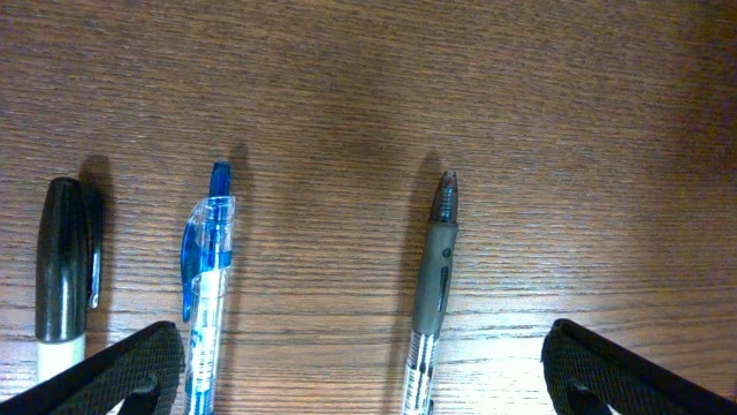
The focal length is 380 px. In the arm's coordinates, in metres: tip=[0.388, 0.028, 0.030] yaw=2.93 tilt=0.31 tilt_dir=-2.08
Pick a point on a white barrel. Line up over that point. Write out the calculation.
White barrel: at (61, 357)
Spot straight below the gripper: (356, 284)
Gap right in the image ≈ -0.094 m
Gap up in the image ≈ -0.017 m
Image right, in the arm's axes = (cos(yaw), sin(yaw)) = (cos(2.93), sin(2.93)) = (-0.978, 0.210)
Image up, in the arm's axes = (-sin(yaw), cos(yaw)) = (-0.210, -0.978)
Move = gap right · image right + gap up · image up = -0.094 · (-0.978, 0.210) + (-0.017) · (-0.210, -0.978) = (0.096, -0.003) m
Goal = tip + move = (0.388, 0.028) + (0.096, -0.003) = (0.484, 0.025) m
Length of the move = √(0.096² + (-0.003)²) = 0.096 m
Lined up before moving (within 0.02 m)? 0.096 ≥ 0.02, so no
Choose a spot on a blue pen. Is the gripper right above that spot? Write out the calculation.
Blue pen: at (207, 277)
Spot straight below the gripper: (356, 284)
Gap right in the image ≈ -0.048 m
Gap up in the image ≈ 0.008 m
Image right, in the arm's axes = (cos(yaw), sin(yaw)) = (cos(2.93), sin(2.93)) = (-0.978, 0.210)
Image up, in the arm's axes = (-sin(yaw), cos(yaw)) = (-0.210, -0.978)
Move = gap right · image right + gap up · image up = -0.048 · (-0.978, 0.210) + 0.008 · (-0.210, -0.978) = (0.045, -0.018) m
Goal = tip + move = (0.388, 0.028) + (0.045, -0.018) = (0.433, 0.010) m
Length of the move = √(0.045² + (-0.018)²) = 0.048 m
Lined up (within 0.02 m)? 0.048 ≥ 0.02, so no
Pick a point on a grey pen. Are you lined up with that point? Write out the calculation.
Grey pen: at (435, 277)
Spot straight below the gripper: (356, 284)
Gap right in the image ≈ 0.026 m
Gap up in the image ≈ 0.006 m
Image right, in the arm's axes = (cos(yaw), sin(yaw)) = (cos(2.93), sin(2.93)) = (-0.978, 0.210)
Image up, in the arm's axes = (-sin(yaw), cos(yaw)) = (-0.210, -0.978)
Move = gap right · image right + gap up · image up = 0.026 · (-0.978, 0.210) + 0.006 · (-0.210, -0.978) = (-0.027, 0.000) m
Goal = tip + move = (0.388, 0.028) + (-0.027, 0.000) = (0.361, 0.028) m
Length of the move = √((-0.027)² + 0.000²) = 0.027 m
Lined up (within 0.02 m)? 0.027 ≥ 0.02, so no
